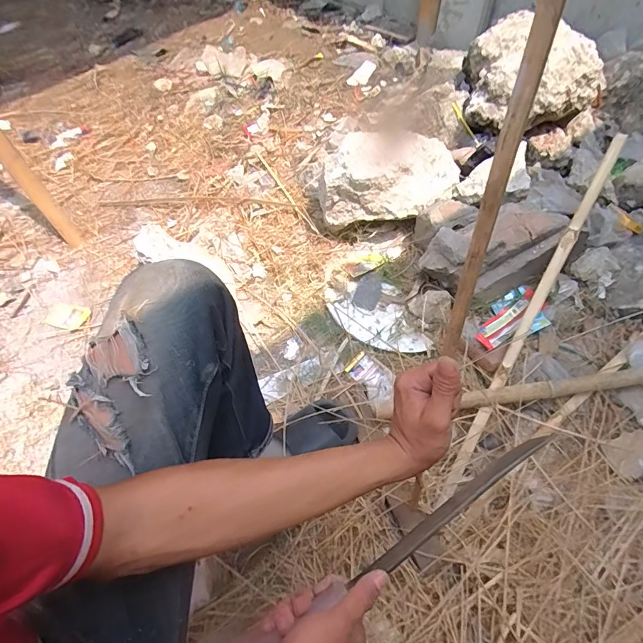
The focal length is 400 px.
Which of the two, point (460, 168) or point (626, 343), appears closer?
point (626, 343)

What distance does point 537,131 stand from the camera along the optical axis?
1.086m

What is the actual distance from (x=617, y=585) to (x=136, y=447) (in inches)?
29.04

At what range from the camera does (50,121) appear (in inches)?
54.71

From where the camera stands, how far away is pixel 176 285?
0.398 m

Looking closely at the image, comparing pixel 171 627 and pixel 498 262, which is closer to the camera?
pixel 171 627

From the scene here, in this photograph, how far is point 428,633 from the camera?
1.998 feet

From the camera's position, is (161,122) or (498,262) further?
(161,122)

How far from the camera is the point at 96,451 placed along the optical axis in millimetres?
375

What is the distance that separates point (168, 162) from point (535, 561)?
1421 mm

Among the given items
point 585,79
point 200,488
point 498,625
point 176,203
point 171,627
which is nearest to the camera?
point 200,488

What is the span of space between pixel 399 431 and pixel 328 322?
22.94 inches

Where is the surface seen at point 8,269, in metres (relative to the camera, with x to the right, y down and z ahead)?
(-0.858, -0.143, 1.093)

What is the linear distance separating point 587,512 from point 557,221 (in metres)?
0.579

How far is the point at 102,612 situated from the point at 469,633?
52.2 centimetres

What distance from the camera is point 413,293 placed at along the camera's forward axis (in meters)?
0.949

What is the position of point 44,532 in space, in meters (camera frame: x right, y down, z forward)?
(-0.191, 0.146, 0.275)

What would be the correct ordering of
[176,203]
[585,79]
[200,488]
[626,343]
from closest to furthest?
[200,488]
[626,343]
[585,79]
[176,203]

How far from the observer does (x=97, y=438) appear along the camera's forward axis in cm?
37.7

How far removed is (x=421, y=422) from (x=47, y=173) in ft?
4.677

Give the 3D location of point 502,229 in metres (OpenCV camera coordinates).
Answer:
(0.393, -0.200, 0.866)

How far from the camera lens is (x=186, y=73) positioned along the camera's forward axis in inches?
62.78

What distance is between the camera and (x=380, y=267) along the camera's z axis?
102.8 cm
